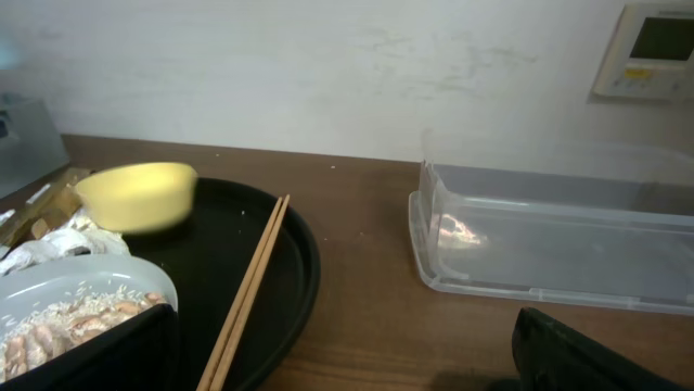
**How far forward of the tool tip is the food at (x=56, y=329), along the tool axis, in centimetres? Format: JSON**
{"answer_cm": 12.9}

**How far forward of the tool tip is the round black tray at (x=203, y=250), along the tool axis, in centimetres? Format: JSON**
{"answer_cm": 24.8}

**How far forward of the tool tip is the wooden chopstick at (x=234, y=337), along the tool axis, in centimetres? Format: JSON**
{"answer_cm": 13.1}

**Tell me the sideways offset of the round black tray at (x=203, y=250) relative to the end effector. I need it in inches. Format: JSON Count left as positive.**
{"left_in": 6.1}

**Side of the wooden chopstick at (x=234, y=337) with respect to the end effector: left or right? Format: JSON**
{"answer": "left"}

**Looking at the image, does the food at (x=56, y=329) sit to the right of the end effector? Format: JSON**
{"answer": false}

